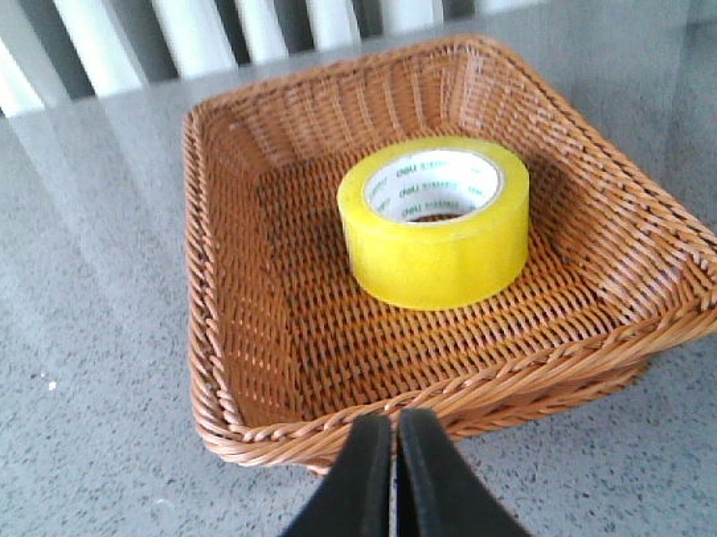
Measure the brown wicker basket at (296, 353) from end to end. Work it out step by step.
True size ≈ 23.5 cm
Edges: (191, 297), (661, 190)
Apparent size = sqrt((661 - 191)^2 + (297 - 190)^2) = 482 px
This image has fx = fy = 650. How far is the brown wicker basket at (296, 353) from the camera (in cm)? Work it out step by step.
Depth = focal length * true size / apparent size = 650 * 23.5 / 482 = 31.7 cm
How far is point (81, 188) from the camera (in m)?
0.530
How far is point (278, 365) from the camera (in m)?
0.327
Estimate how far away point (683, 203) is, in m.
0.420
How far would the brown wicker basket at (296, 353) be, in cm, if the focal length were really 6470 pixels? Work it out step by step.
Depth = focal length * true size / apparent size = 6470 * 23.5 / 482 = 315.4 cm
